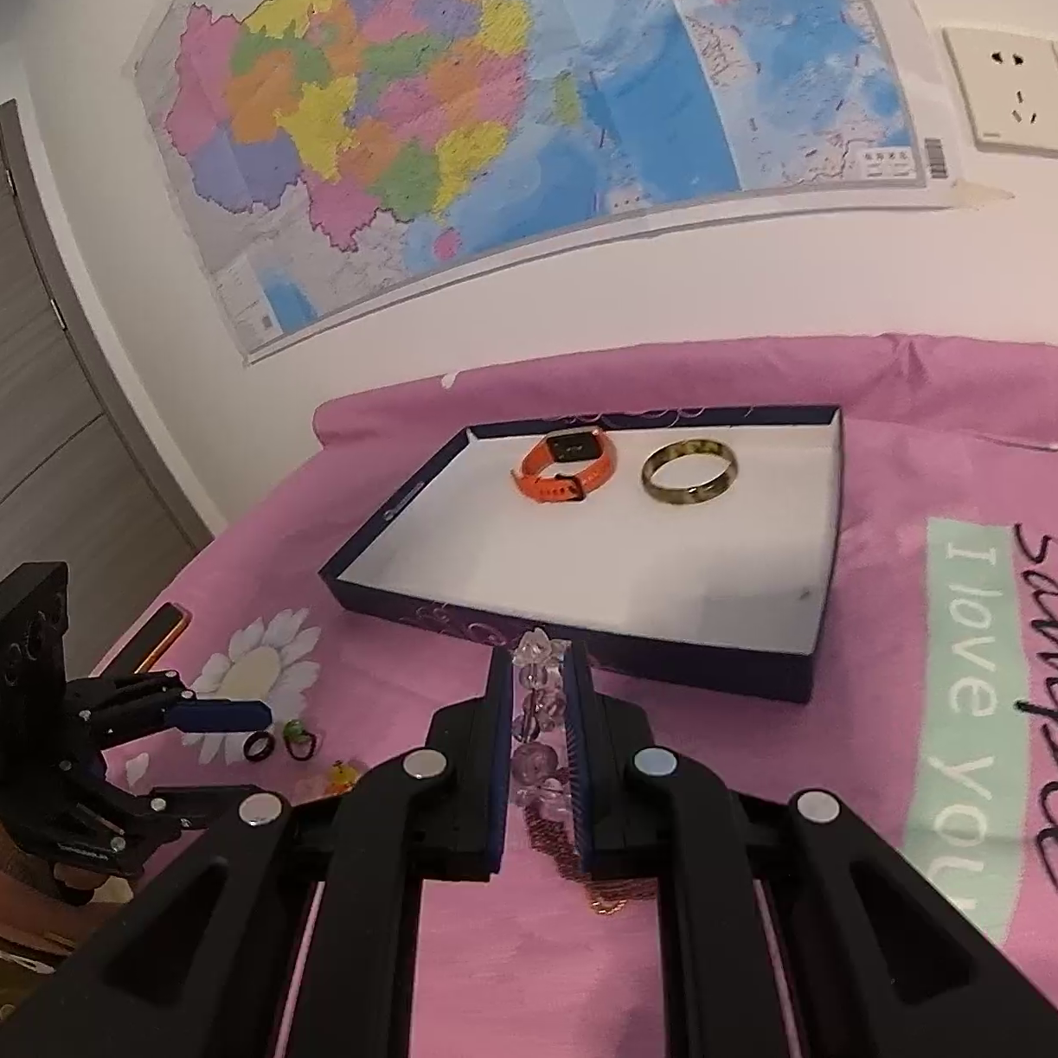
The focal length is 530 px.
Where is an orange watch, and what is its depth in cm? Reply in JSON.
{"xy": [572, 446], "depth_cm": 38.0}
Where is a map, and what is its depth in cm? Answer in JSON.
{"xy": [369, 114], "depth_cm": 37.6}
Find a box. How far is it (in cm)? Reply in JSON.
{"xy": [711, 595], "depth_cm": 24.4}
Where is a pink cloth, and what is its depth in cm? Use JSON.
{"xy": [971, 443], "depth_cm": 24.3}
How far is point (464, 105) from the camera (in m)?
0.338
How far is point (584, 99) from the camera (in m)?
0.298
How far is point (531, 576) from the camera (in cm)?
30.4
